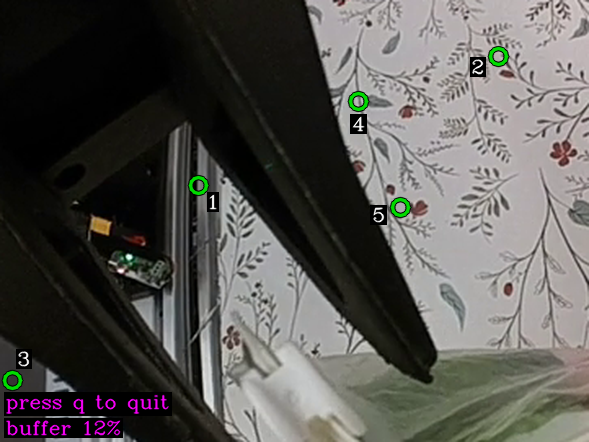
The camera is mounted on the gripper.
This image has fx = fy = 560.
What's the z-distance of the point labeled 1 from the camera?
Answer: I'd estimate 43.4 centimetres.
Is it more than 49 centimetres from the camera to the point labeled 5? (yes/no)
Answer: no
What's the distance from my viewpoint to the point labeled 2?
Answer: It's 38.9 centimetres away.
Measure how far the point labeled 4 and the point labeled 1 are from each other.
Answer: About 13.9 centimetres, straight-line.
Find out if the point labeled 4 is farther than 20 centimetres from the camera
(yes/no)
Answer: yes
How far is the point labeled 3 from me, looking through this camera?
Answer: Around 42.1 centimetres.
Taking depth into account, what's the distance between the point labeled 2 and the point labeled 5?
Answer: They're about 14.7 centimetres apart.
